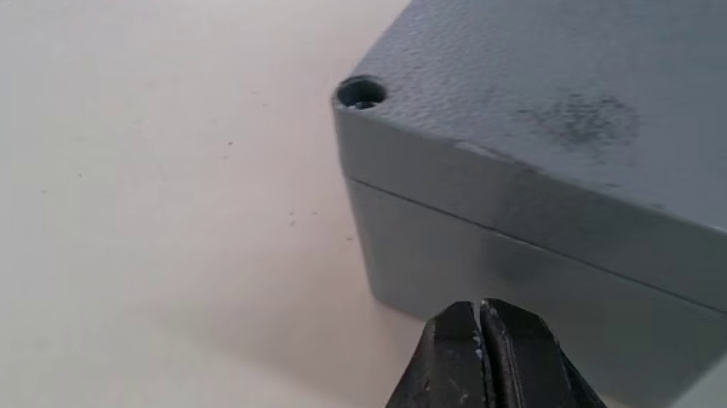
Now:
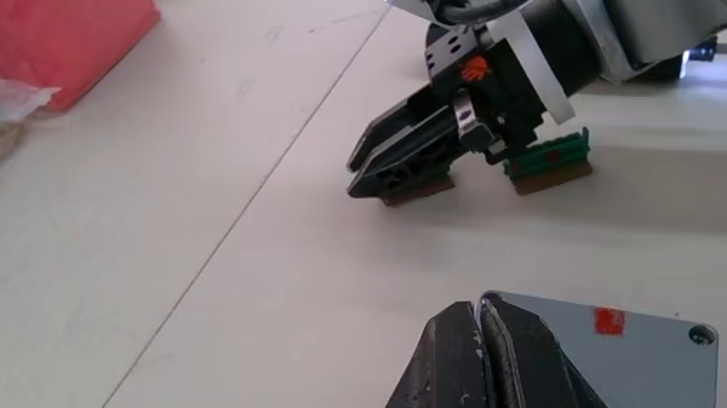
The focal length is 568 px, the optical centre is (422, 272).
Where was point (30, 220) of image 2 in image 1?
out of view
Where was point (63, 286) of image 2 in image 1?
out of view
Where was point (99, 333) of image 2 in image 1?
out of view
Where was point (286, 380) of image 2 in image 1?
[175, 98]
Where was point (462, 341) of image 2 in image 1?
on the gripper
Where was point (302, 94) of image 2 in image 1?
out of view
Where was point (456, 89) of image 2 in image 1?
out of view
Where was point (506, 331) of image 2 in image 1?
on the gripper
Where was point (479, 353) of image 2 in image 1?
on the gripper
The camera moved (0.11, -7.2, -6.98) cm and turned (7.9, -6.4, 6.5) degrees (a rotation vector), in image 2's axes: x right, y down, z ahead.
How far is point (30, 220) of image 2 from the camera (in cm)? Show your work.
Same point in image 1: out of view, so can't triangulate
Depth: about 39.5 cm
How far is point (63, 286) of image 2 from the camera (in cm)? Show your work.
Same point in image 1: out of view, so can't triangulate
Depth: about 34.2 cm
